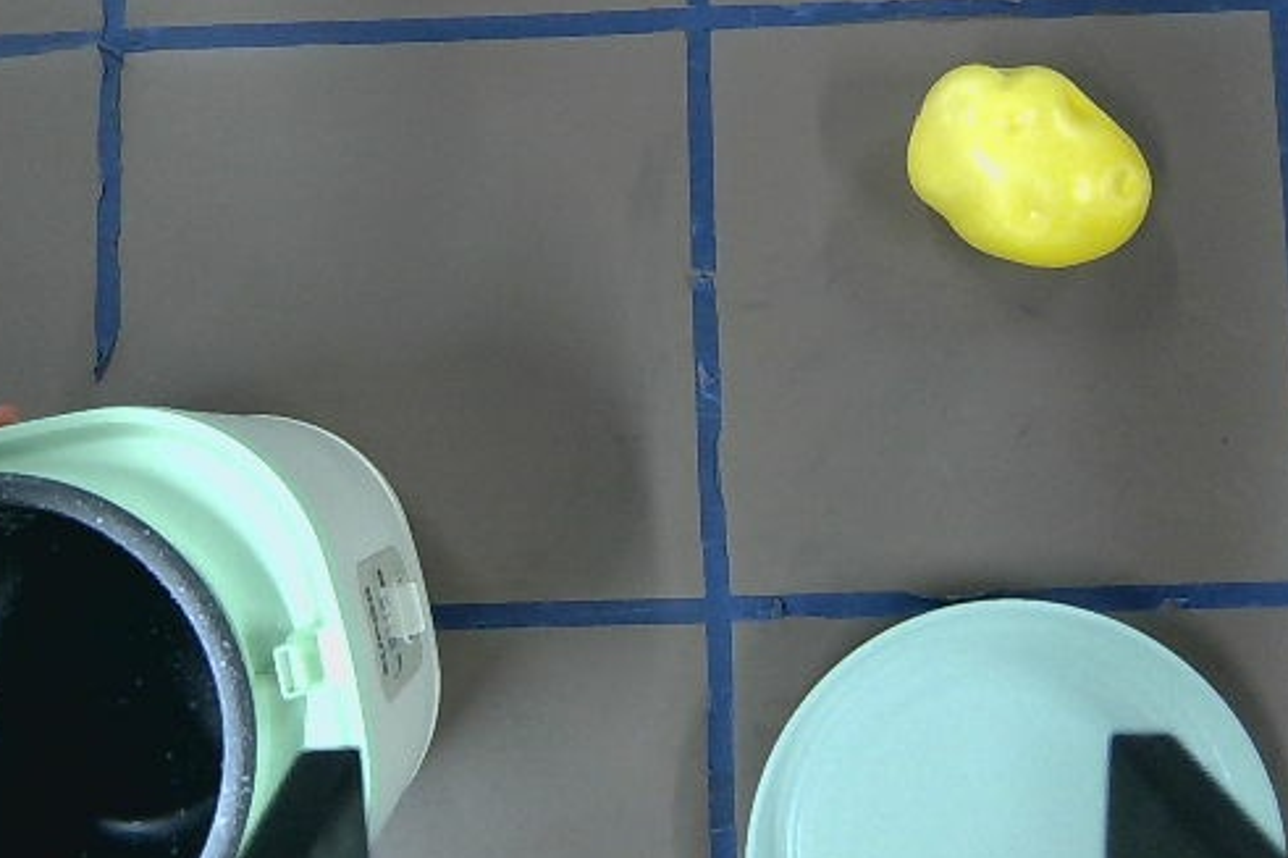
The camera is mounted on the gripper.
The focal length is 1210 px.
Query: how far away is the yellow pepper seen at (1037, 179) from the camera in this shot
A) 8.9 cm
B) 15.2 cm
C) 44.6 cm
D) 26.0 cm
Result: C) 44.6 cm
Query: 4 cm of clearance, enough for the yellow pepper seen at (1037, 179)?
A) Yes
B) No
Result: B) No
